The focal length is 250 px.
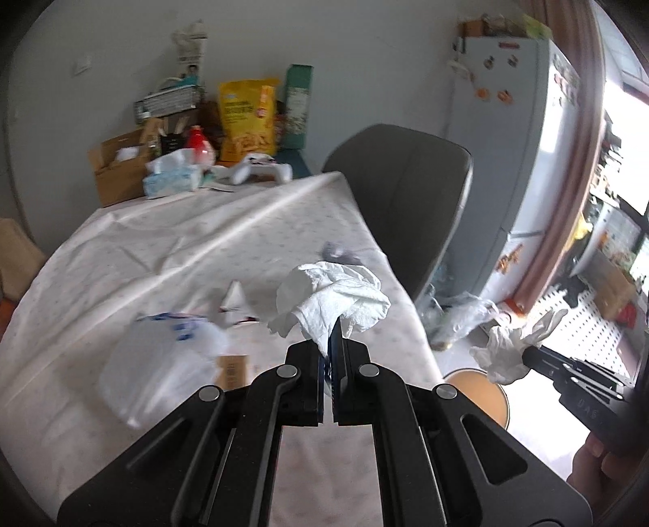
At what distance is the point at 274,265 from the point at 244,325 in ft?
0.349

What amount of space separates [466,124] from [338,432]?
124.0 centimetres

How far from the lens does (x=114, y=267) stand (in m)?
0.300

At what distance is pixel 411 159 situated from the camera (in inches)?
24.88

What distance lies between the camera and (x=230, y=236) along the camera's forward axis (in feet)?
1.252

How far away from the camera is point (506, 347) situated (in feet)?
0.520

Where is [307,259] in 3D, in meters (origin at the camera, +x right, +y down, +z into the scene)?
(-0.024, -0.001, 0.353)

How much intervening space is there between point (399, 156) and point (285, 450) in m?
0.716

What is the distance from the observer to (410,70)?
0.838 metres

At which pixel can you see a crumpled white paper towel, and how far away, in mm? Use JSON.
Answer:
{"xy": [332, 296], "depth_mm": 118}

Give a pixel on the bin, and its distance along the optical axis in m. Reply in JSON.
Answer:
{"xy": [478, 391], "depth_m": 0.535}

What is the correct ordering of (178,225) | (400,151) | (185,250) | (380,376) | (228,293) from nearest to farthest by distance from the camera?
1. (380,376)
2. (228,293)
3. (185,250)
4. (178,225)
5. (400,151)

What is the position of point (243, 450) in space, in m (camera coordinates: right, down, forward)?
(-0.017, 0.042, 0.040)

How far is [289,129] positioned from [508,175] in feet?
2.951

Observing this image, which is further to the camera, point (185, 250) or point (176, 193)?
point (176, 193)

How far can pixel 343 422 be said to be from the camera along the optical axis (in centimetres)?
6.1

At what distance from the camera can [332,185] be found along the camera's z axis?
578 millimetres

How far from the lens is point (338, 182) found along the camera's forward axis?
0.591 meters

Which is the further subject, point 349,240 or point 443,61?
point 443,61
